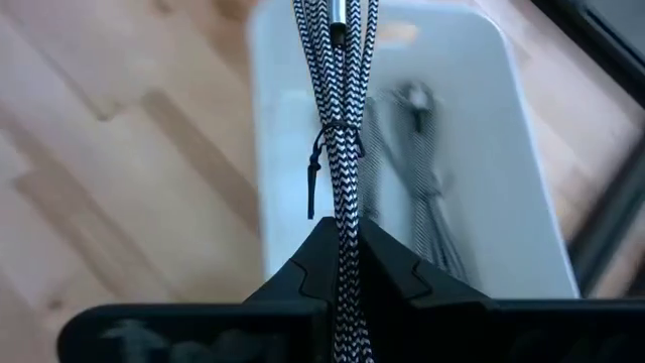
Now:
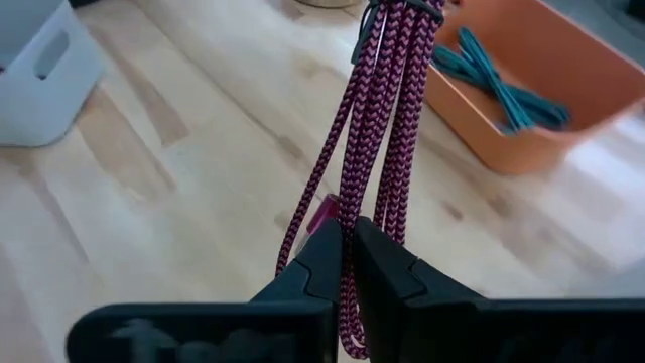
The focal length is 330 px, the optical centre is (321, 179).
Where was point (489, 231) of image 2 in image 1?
[200, 30]
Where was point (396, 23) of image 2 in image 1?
moved
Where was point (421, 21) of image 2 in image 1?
moved
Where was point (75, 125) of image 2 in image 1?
out of view
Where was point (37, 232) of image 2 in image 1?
out of view
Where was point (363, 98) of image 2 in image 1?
moved
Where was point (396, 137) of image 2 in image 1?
moved
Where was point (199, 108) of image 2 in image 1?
out of view
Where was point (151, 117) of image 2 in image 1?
out of view
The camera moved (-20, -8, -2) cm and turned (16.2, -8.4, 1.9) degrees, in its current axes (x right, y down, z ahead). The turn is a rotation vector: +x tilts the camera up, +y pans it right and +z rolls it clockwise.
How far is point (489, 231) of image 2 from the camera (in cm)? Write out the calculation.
Same point in image 1: (200, 30)
Lens distortion: small
Corrected for the turn = (200, 30) rotated by (-16.2, 8.4, -1.9) degrees = (257, 139)
Shift in x = 257 - 489 = -232 px
Pixels from centre = 257 - 321 = -64 px
Depth = (focal length * move right - pixels from centre * move ahead) / shift = (330 * (-20) - (-64) * (-2)) / (-232) = (-6600 - 128) / (-232) = -6728 / (-232) = 29.0 cm
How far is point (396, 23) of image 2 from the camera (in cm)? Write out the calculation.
Same point in image 1: it moved, so can't triangulate
Depth ~ 9.8 cm
